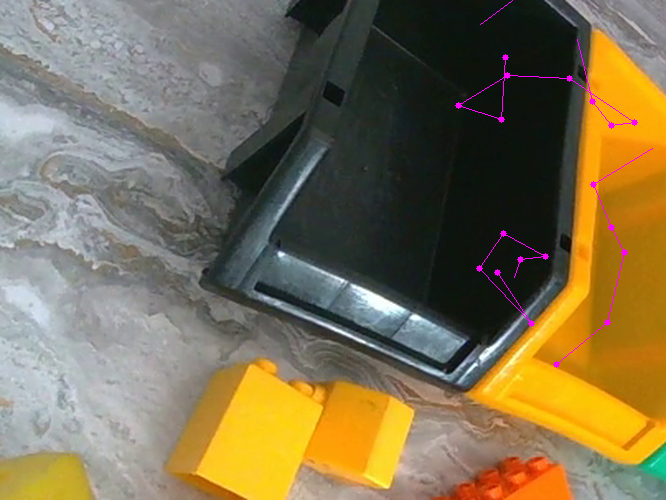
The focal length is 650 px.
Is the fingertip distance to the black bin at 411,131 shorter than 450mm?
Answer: Yes.
